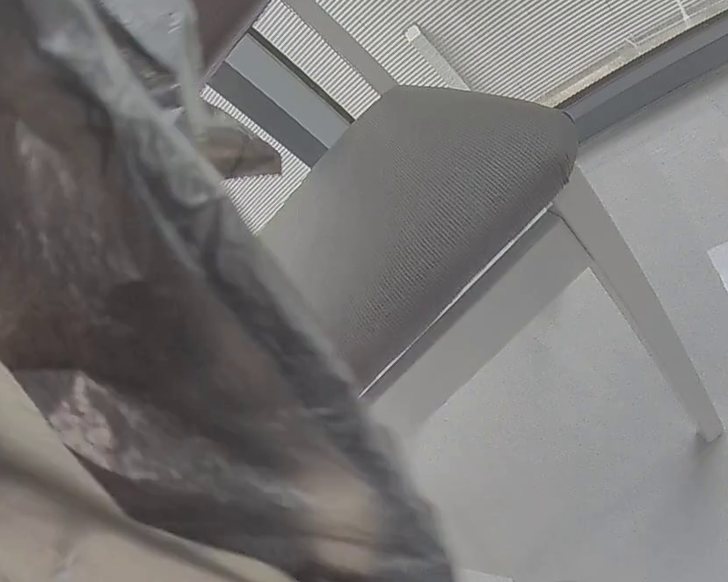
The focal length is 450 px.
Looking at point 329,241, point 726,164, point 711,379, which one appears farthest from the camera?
point 726,164

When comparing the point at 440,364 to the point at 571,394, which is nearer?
the point at 440,364

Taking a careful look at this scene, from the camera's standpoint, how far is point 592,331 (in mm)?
621

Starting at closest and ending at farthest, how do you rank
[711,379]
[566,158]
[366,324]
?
[566,158] < [366,324] < [711,379]

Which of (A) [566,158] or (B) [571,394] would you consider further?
(B) [571,394]

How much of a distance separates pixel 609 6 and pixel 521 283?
2.720 feet

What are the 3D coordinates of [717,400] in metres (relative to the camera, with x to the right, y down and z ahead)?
(0.415, 0.119, 0.427)

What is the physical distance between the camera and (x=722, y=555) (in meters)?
0.329

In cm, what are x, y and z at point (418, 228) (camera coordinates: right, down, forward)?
(2.9, -3.5, 25.3)

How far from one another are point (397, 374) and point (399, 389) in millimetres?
12

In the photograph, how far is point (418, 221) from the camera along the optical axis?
25.7 centimetres

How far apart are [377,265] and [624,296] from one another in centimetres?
17.4

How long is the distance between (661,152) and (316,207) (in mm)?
656

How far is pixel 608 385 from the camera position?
550 millimetres

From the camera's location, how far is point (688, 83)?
0.733 m

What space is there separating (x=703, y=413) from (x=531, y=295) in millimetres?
299

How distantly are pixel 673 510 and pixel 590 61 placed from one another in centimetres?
85.2

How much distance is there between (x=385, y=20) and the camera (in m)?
0.858

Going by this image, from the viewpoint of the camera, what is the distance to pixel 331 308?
0.283 metres

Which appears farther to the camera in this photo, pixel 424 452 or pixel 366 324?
pixel 424 452

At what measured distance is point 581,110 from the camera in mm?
843

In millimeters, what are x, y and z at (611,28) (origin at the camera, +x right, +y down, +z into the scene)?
(468, -542, 771)

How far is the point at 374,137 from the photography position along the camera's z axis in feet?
1.402
